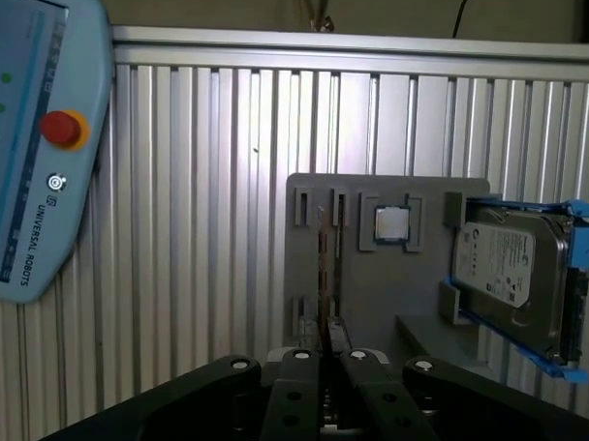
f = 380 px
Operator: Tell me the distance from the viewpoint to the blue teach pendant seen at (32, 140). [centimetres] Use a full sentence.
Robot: The estimated depth of the blue teach pendant seen at (32, 140) from the camera is 34.8 cm.
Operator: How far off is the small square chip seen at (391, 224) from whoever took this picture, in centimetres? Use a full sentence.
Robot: The z-distance from the camera to the small square chip seen at (391, 224) is 37.3 cm.
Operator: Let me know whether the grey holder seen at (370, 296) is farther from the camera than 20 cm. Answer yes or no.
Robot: yes
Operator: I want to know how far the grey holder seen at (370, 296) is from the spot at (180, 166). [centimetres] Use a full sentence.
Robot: The straight-line distance between the grey holder seen at (370, 296) and the spot at (180, 166) is 23.3 cm.
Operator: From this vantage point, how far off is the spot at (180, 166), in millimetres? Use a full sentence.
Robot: In this image, the depth of the spot at (180, 166) is roughly 383 mm.
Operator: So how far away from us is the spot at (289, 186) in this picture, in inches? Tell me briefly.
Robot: The spot at (289, 186) is at a depth of 15.1 in.
